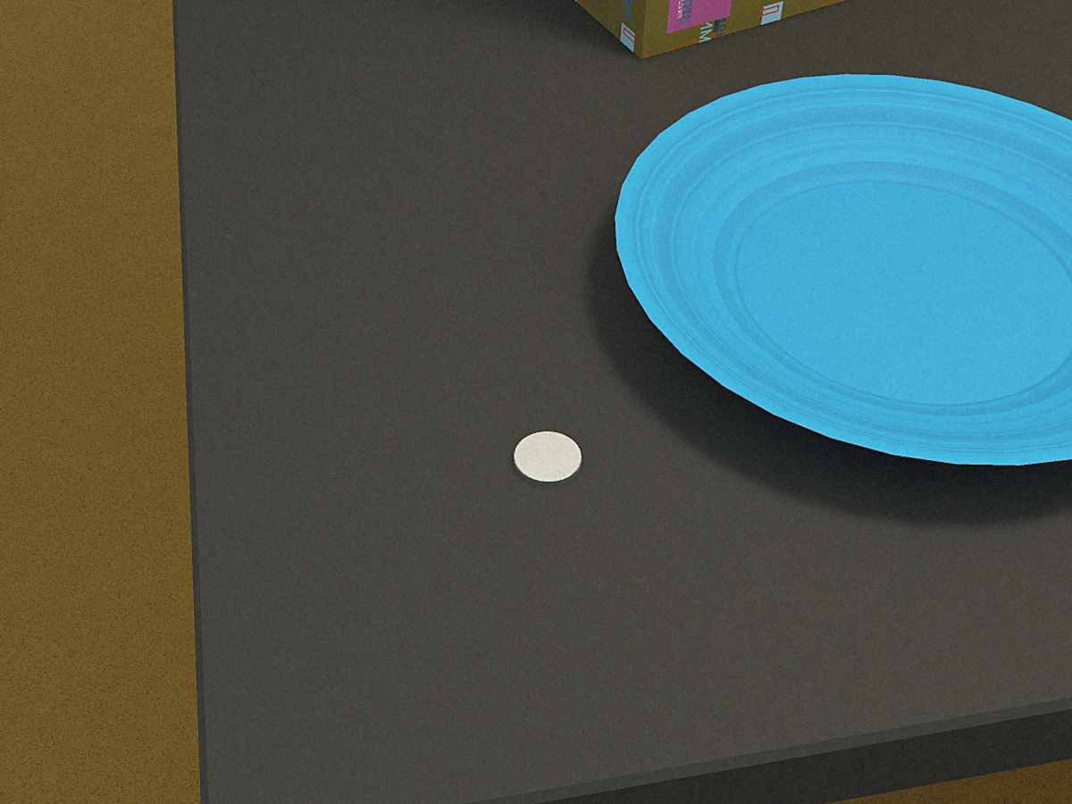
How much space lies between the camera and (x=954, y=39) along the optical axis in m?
0.546

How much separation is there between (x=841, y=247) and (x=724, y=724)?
0.603ft

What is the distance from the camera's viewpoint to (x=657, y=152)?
449 millimetres

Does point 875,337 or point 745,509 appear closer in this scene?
point 745,509

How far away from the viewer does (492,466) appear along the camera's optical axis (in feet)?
1.244

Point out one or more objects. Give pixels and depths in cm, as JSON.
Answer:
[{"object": "plate", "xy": [868, 261], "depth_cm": 44.0}]

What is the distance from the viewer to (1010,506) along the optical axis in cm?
37.3

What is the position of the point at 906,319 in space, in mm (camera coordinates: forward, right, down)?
(420, 114, -25)

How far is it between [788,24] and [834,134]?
0.317ft

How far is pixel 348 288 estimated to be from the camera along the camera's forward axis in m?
0.431

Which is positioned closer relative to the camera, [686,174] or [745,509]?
[745,509]

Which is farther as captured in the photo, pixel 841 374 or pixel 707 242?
pixel 707 242

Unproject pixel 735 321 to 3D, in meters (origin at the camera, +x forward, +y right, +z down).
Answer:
(0.413, 0.060, -0.024)

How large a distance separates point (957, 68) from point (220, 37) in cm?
28.8

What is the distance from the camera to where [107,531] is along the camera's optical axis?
1.420 metres

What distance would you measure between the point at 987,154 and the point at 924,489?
15.1cm

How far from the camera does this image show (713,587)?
13.84 inches

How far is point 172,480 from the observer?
1.472 m
